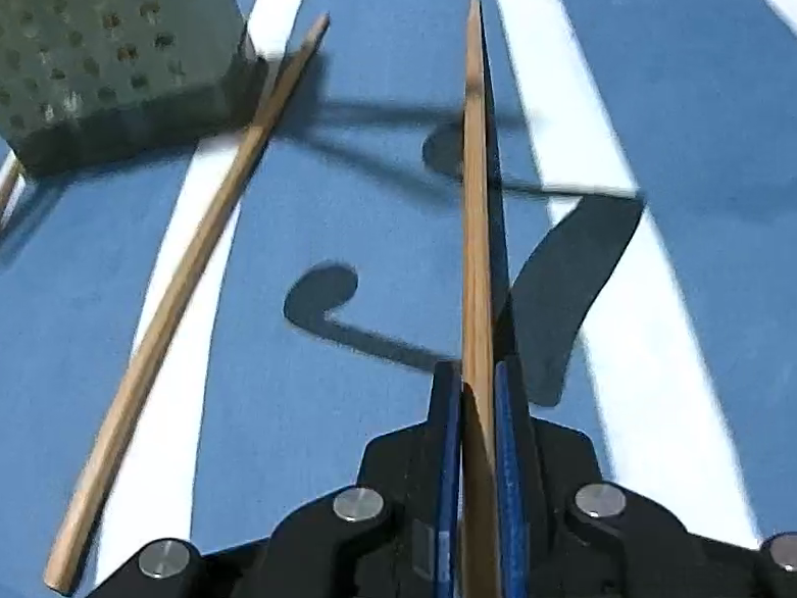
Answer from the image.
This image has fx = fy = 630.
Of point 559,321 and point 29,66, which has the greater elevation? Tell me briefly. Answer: It's point 29,66.
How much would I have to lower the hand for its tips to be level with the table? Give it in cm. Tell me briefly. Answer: I'd estimate 1.9 centimetres.
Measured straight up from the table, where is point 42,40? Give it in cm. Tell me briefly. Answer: Its height is 6.3 centimetres.
